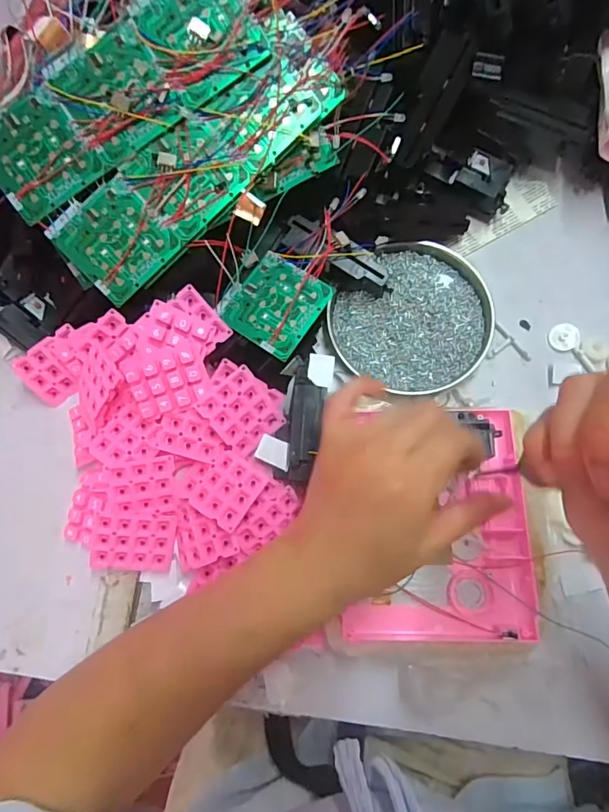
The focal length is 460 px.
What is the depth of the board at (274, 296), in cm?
37.4
